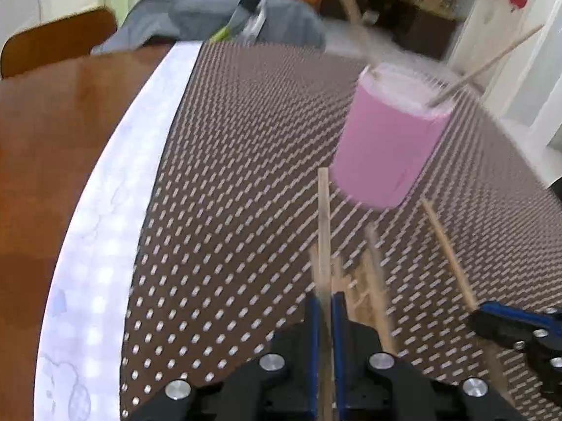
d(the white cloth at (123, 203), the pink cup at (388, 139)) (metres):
0.231
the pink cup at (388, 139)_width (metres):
0.080
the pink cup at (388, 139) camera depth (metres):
0.228
